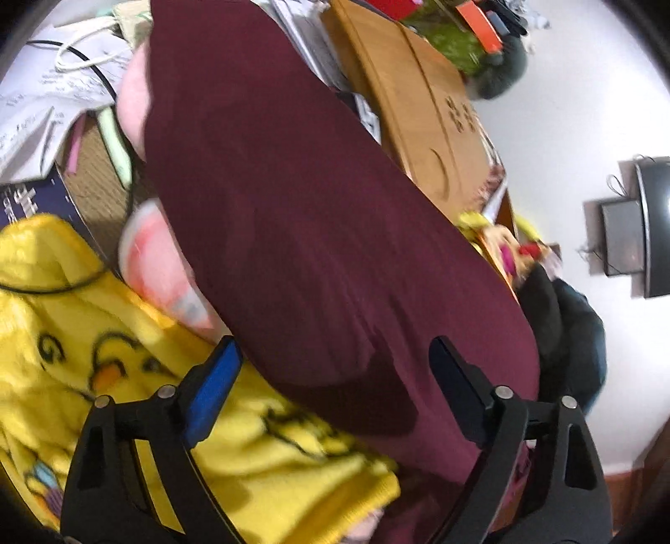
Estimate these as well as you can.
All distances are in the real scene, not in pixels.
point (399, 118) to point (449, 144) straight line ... 14.6 centimetres
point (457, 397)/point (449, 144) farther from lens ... point (449, 144)
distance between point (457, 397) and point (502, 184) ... 85.7 centimetres
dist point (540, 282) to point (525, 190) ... 109.3 centimetres
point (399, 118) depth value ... 22.8 centimetres
